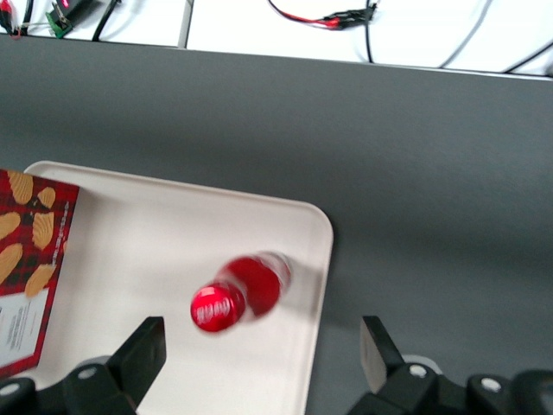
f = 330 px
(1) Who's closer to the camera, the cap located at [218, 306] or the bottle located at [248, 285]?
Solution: cap
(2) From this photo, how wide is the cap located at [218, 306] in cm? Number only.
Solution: 3.1
